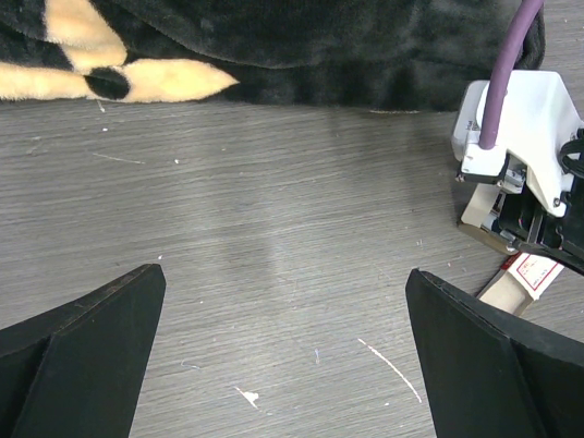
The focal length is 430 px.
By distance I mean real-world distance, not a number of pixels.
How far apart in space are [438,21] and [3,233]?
0.325 meters

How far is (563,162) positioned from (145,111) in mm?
278

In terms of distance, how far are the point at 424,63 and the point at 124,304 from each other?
277 mm

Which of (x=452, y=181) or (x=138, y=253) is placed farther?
(x=452, y=181)

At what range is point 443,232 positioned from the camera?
36.6 cm

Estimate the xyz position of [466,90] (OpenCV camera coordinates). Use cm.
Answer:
(9.5, -7.0, 23.3)

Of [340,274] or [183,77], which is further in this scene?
[340,274]

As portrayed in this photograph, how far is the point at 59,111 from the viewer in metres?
0.307

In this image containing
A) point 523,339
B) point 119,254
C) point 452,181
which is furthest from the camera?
point 452,181

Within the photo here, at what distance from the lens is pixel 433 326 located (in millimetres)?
123

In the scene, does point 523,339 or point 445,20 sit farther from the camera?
point 445,20

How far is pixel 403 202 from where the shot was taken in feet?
1.181

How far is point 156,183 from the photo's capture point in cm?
31.9

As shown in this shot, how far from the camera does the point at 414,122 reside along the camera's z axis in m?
0.365

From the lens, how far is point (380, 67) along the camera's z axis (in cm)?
30.6

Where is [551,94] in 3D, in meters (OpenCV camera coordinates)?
(0.135, -0.065, 0.222)

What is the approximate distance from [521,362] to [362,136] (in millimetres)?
294

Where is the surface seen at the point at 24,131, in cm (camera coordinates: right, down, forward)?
(-19.0, -6.2, 30.2)

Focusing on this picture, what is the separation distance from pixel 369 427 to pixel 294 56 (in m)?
0.290

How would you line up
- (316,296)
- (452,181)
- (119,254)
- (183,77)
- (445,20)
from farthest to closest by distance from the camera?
(452,181) → (316,296) → (119,254) → (183,77) → (445,20)

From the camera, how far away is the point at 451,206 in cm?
36.9

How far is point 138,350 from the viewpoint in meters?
0.124

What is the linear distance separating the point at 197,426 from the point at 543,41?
38.1cm
